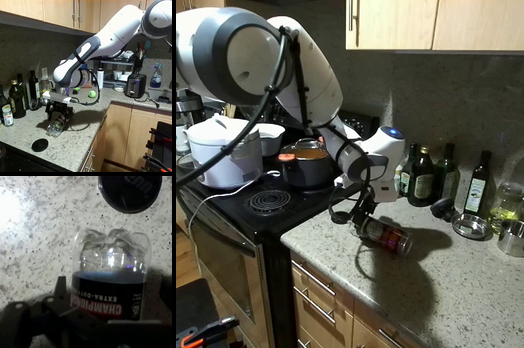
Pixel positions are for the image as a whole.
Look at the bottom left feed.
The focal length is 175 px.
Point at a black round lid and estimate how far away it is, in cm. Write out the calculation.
Location: (131, 192)
Edges: (101, 194), (158, 194)
Size in pixels = 158 - 101 = 57 px
True size: about 7.0 cm
Depth = focal length * true size / size in pixels = 175 * 7.0 / 57 = 21.5 cm
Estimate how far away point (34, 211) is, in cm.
20.3
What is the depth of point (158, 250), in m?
0.228
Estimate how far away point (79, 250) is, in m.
0.214
